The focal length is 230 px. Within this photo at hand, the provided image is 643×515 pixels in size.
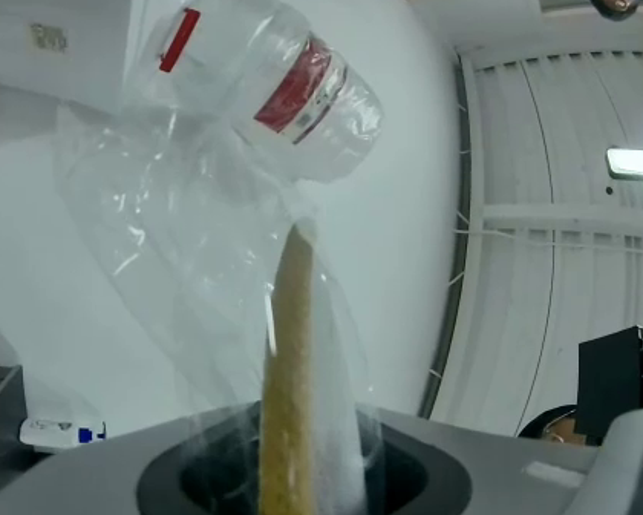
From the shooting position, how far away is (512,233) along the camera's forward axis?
1.435 m

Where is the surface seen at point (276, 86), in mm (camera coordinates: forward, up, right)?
(336, 280, -68)

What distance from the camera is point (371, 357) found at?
912 mm

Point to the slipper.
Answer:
(299, 425)

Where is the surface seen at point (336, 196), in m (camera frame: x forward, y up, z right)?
(0.743, 0.195, 0.047)

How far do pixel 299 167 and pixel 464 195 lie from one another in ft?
5.611

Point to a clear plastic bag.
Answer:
(166, 209)

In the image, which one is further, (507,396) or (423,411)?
(423,411)

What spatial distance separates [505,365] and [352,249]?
1425mm

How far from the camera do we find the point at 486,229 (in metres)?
1.508

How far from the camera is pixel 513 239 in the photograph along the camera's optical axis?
4.671 feet

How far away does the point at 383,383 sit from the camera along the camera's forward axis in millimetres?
1005

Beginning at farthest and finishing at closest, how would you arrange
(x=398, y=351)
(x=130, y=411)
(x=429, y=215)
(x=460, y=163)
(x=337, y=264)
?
(x=460, y=163) → (x=429, y=215) → (x=398, y=351) → (x=337, y=264) → (x=130, y=411)

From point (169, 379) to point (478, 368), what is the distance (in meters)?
1.800

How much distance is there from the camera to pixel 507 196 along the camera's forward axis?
1512mm

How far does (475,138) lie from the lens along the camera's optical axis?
168.8 cm

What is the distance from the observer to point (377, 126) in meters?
0.465

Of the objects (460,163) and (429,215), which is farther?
(460,163)

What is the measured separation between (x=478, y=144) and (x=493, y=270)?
102.6 centimetres
